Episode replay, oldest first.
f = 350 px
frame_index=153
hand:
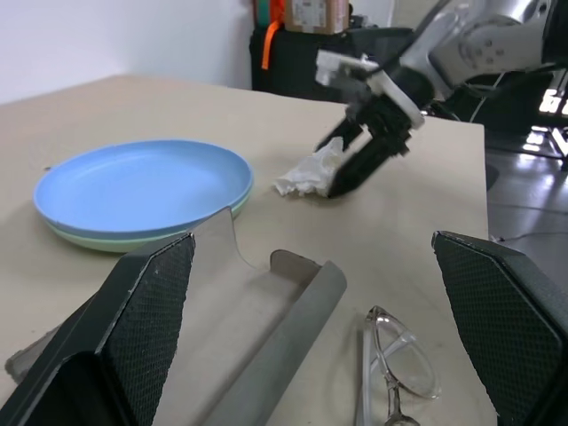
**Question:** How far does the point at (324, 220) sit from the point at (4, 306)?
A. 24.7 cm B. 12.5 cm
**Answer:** A

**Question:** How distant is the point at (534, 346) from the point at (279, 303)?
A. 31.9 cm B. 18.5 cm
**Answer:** B

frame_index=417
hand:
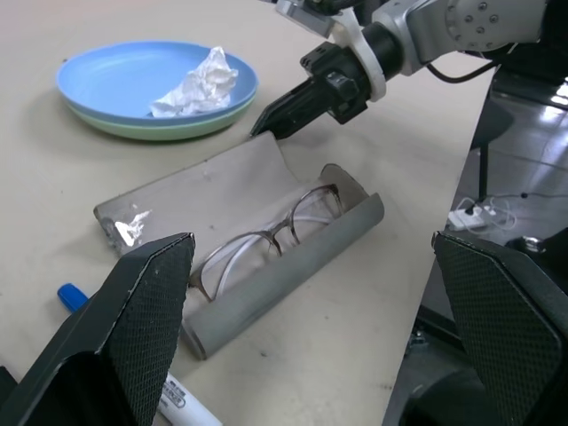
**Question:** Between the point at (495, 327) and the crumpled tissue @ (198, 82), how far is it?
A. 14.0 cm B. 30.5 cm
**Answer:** B

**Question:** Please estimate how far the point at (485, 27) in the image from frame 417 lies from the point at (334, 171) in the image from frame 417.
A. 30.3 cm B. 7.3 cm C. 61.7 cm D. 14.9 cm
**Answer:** D

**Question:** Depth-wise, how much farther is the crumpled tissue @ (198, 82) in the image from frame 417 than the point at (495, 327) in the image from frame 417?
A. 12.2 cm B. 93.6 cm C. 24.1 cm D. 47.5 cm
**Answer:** C

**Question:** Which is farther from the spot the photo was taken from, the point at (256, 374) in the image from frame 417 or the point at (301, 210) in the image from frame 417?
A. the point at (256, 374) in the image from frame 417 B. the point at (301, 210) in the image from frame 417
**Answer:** B

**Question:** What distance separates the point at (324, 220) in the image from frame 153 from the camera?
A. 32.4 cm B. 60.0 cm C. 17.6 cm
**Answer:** A

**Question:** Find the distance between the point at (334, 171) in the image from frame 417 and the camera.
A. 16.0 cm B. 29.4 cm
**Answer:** B

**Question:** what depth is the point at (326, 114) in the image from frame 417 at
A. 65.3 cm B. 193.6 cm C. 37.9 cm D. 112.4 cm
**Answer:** C

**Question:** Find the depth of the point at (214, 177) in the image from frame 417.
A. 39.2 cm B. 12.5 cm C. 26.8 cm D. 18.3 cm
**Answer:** C

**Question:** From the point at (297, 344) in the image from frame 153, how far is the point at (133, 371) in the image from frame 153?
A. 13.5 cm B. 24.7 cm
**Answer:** A

